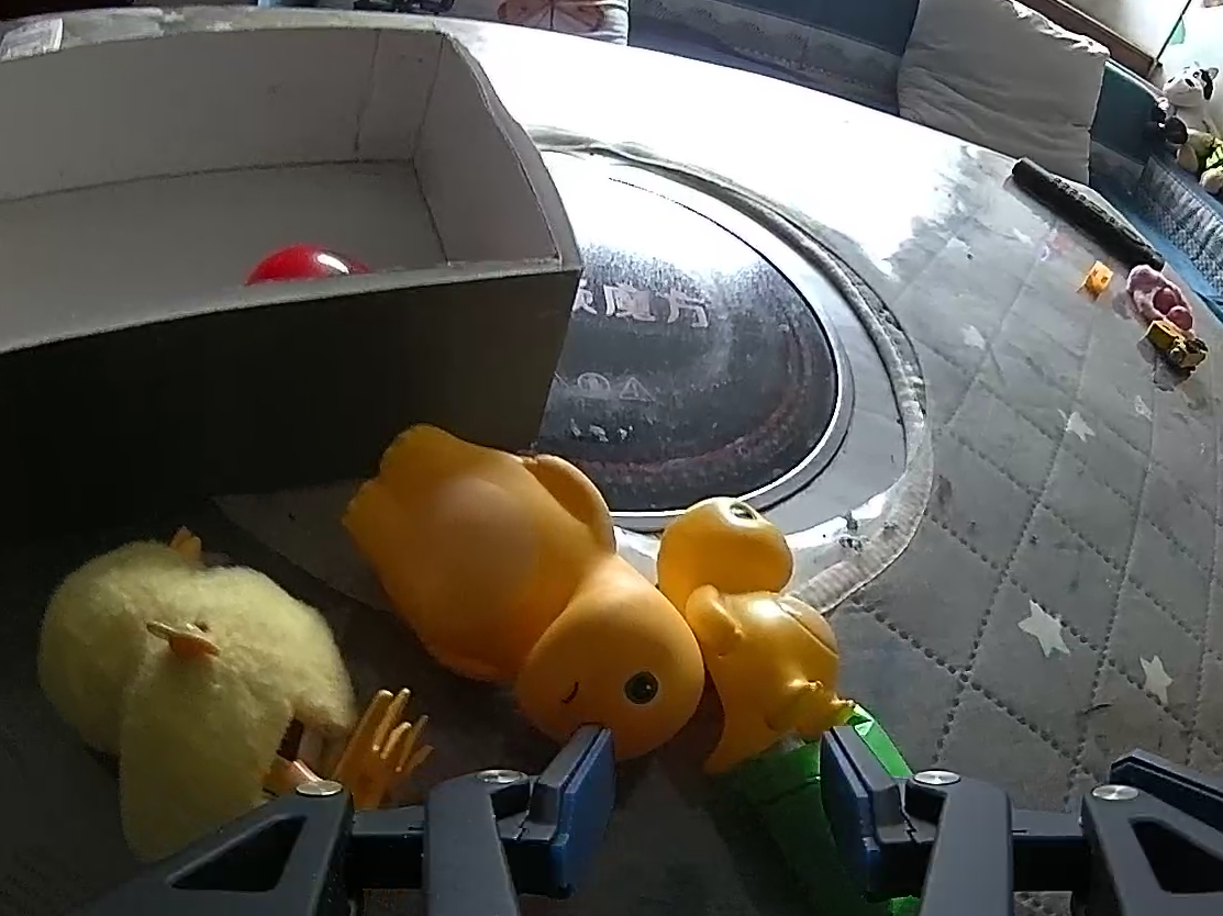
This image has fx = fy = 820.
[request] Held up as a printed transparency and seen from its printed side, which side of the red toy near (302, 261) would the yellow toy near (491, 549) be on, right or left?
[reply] right
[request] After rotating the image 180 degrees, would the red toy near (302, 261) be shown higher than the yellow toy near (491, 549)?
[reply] no
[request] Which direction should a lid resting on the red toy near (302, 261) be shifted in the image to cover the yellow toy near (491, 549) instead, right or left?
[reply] right
